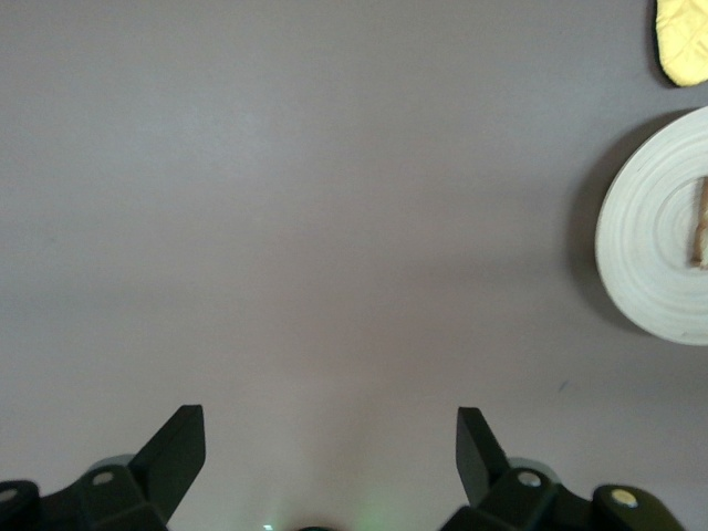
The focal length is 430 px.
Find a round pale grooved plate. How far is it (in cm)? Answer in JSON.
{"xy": [649, 277], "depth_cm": 55.4}
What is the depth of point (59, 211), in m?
0.584
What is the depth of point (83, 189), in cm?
57.4
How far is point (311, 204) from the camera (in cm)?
56.8
